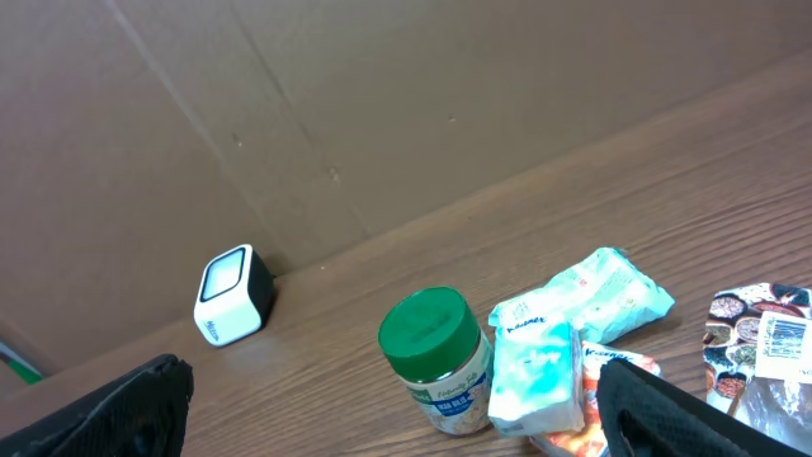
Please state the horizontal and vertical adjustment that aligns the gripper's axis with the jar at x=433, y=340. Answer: 1.8cm to the right / 9.9cm down
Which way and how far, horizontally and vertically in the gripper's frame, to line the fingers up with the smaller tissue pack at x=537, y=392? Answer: 7.5cm to the right / 10.9cm down
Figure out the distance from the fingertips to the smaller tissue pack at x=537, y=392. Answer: 16.5cm
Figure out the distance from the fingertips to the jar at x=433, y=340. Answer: 16.5cm
